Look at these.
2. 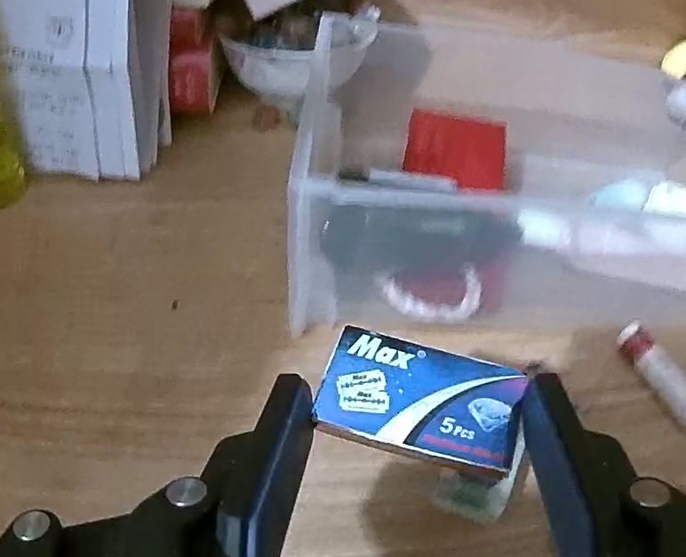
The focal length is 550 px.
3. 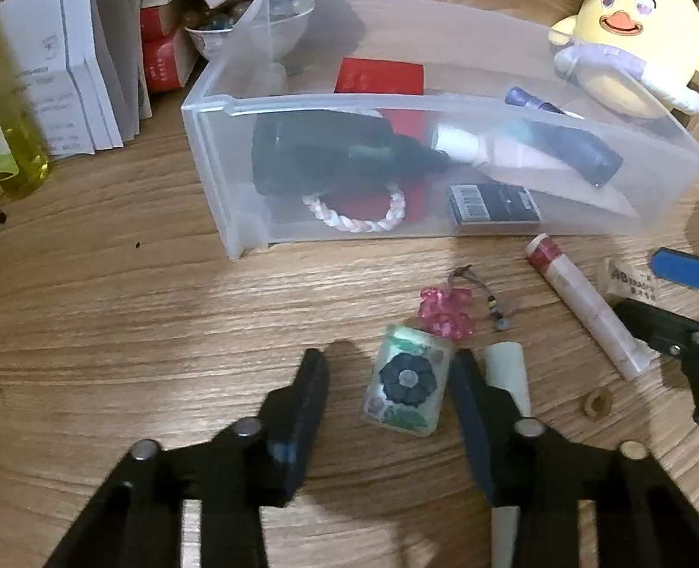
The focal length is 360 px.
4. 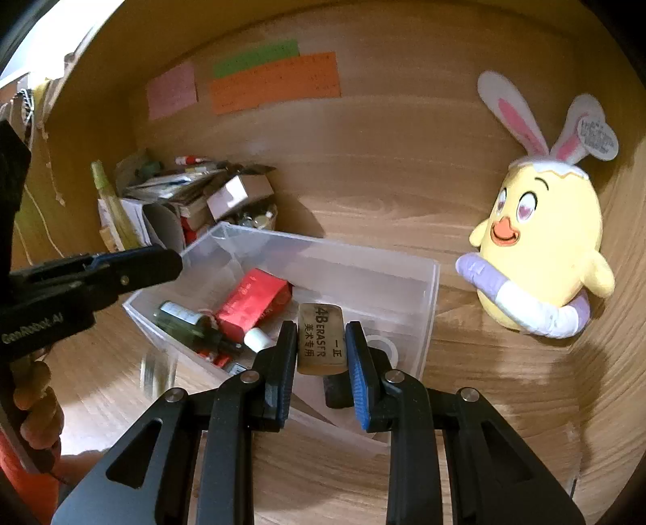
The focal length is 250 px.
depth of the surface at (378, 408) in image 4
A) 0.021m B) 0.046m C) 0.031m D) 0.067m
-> D) 0.067m
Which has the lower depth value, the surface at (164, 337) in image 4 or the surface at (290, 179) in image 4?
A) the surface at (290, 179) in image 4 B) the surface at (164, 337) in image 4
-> B) the surface at (164, 337) in image 4
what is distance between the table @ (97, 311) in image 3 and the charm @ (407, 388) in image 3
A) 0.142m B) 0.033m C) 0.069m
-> A) 0.142m
